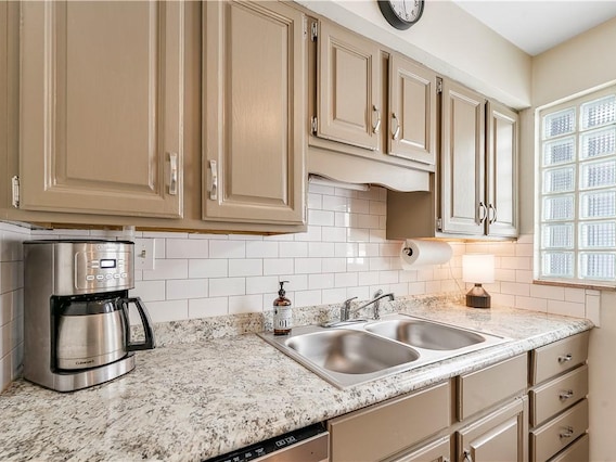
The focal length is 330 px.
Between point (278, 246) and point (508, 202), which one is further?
point (508, 202)

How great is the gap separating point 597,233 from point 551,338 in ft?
2.54

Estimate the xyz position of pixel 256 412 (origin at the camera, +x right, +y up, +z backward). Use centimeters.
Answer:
(-13, -44, -79)

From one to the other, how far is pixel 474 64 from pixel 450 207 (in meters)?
0.78

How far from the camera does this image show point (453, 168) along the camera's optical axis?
1.79 metres

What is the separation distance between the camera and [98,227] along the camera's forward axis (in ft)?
3.64

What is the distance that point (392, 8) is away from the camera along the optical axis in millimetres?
1414

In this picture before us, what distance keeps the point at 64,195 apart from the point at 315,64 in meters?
0.99

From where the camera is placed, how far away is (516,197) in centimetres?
220

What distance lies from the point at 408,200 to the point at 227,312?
44.9 inches

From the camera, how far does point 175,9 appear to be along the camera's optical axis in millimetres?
975

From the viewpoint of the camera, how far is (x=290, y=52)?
1217 mm

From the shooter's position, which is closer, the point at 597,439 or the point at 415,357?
the point at 415,357

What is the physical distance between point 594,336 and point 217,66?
7.68 feet

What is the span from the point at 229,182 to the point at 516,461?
1.66 metres

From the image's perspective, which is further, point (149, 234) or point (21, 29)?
point (149, 234)

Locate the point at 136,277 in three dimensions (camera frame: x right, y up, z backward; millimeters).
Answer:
(-654, -175, -1230)

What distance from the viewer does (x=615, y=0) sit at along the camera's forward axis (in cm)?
174

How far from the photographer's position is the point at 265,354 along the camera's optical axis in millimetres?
1211

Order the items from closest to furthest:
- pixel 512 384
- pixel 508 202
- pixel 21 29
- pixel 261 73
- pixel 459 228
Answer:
pixel 21 29 → pixel 261 73 → pixel 512 384 → pixel 459 228 → pixel 508 202

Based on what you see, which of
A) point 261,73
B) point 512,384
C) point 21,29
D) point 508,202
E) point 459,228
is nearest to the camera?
point 21,29

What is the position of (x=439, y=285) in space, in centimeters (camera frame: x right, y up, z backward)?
(88, -37, -226)

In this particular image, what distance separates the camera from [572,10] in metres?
1.81
